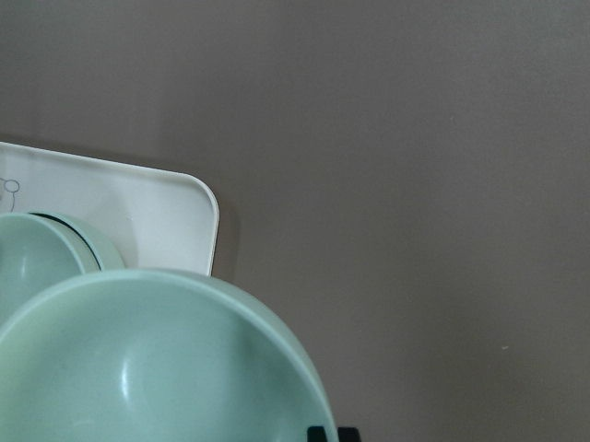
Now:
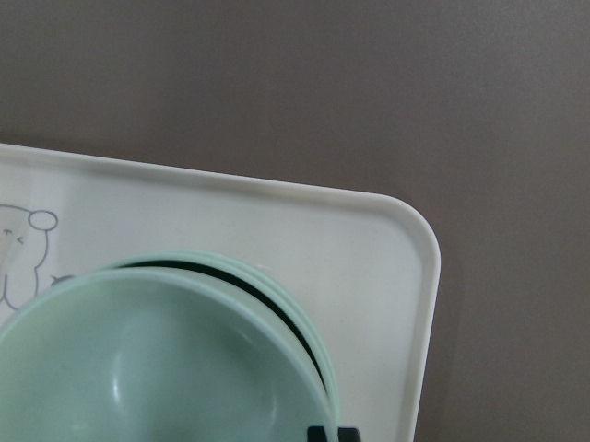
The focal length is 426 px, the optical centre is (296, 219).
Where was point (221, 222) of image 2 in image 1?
[105, 189]
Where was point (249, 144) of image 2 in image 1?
[122, 141]
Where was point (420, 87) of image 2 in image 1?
[216, 106]
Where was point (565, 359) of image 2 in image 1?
[296, 279]
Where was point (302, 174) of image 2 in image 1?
[151, 160]
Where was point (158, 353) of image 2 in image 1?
[57, 261]
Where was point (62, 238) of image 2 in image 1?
[21, 197]
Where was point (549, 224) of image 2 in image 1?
[288, 194]
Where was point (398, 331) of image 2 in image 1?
[200, 258]
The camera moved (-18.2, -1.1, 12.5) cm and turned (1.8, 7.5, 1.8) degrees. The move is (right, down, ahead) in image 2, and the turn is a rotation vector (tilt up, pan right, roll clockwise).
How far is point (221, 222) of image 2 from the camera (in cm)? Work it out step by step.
Match in image 1: (105, 189)
Lens distortion: small
Without the rotation = (105, 189) rotated by (-1.8, -7.5, -1.8) degrees = (33, 208)
Disparity in x = 33 − 221 = -188 px
Pixels from centre = 33 − 296 = -263 px
Depth = (focal length × move right − pixels from centre × move ahead) / disparity = (426 × (-18.2) − (-263) × 12.5) / (-188) = (-7753.2 − (-3287.5)) / (-188) = -4465.7 / (-188) = 23.8 cm
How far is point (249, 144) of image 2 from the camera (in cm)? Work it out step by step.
Match in image 1: (122, 141)
Lens distortion: small
Without the rotation = (122, 141) rotated by (-1.8, -7.5, -1.8) degrees = (52, 157)
Disparity in x = 52 − 249 = -197 px
Pixels from centre = 52 − 296 = -244 px
Depth = (focal length × move right − pixels from centre × move ahead) / disparity = (426 × (-18.2) − (-244) × 12.5) / (-197) = (-7753.2 − (-3050)) / (-197) = -4703.2 / (-197) = 23.9 cm
